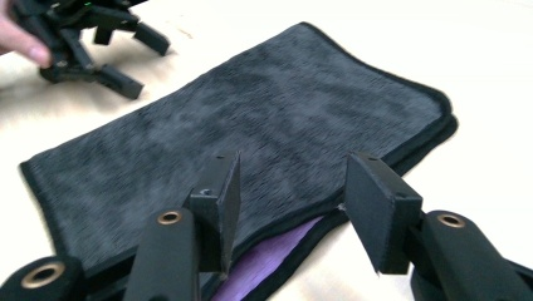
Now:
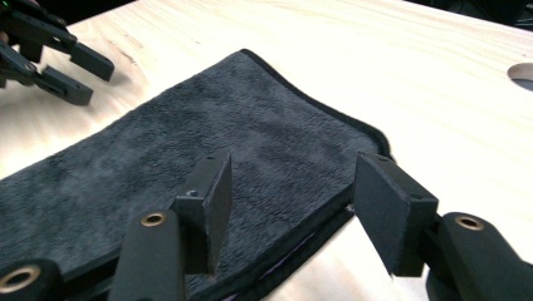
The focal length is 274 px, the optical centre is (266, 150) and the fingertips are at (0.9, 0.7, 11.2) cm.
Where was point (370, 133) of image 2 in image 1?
[430, 94]
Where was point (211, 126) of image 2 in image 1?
[278, 87]
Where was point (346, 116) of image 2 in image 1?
[405, 79]
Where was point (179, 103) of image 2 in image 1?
[247, 67]
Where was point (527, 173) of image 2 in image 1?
out of view
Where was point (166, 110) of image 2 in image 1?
[235, 74]
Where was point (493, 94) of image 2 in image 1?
out of view
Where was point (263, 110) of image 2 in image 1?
[325, 75]
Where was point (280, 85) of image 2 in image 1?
[340, 54]
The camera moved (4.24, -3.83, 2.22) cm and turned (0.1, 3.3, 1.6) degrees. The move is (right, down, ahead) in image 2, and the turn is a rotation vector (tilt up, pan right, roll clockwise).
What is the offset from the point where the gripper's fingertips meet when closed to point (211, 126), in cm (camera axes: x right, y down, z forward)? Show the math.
Match in image 1: (278, 87)
Lens distortion: small
Corrected for the turn = (278, 87) rotated by (-0.1, -3.3, -1.6) degrees = (260, 87)
Shift in x = 260 − 211 = 49 px
Pixels from centre = 260 − 266 = -6 px
Depth = (focal length × move right − pixels from centre × move ahead) / shift = (274 × 4.24 − (-6) × 2.22) / 49 = (1161.76 − (-13.32)) / 49 = 1175.08 / 49 = 24.0 cm
Right of the camera = (x − centre x) × depth / focal length = (211 − 266) × 24.0 / 274 = -4.8 cm
Down from the camera = (y − centre y) × depth / focal length = (126 − 150) × 24.0 / 274 = -2.1 cm
From the fingertips = (right, down, depth) − fingertips = (-4.8, -2.1, 24.0) − (0.9, 0.7, 11.2) = (-5.7, -2.8, 12.8) cm
Between the fingers? no
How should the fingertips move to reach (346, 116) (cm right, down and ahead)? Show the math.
Match in image 1: (405, 79)
Lens distortion: small
Corrected for the turn = (405, 79) rotated by (-0.1, -3.3, -1.6) degrees = (384, 78)
Shift in x = 384 − 346 = 38 px
Pixels from centre = 384 − 266 = 118 px
Depth = (focal length × move right − pixels from centre × move ahead) / shift = (274 × 4.24 − 118 × 2.22) / 38 = (1161.76 − 261.96) / 38 = 899.8 / 38 = 23.7 cm
Right of the camera = (x − centre x) × depth / focal length = (346 − 266) × 23.7 / 274 = 6.9 cm
Down from the camera = (y − centre y) × depth / focal length = (116 − 150) × 23.7 / 274 = -2.9 cm
From the fingertips = (right, down, depth) − fingertips = (6.9, -2.9, 23.7) − (0.9, 0.7, 11.2) = (6.0, -3.6, 12.5) cm
Between the fingers? no
